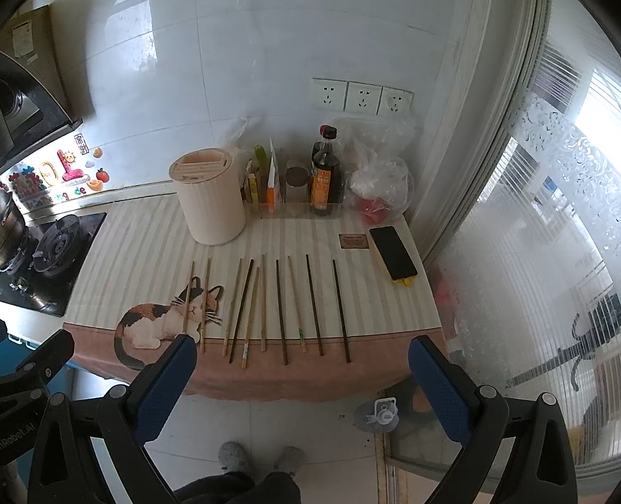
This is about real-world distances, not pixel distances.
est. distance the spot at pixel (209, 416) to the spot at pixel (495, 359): 1.164 m
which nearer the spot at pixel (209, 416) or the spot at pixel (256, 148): the spot at pixel (256, 148)
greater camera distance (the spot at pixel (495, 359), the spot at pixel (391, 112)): the spot at pixel (391, 112)
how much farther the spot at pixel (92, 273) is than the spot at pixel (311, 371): 0.078 m
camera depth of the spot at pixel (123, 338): 0.428 m
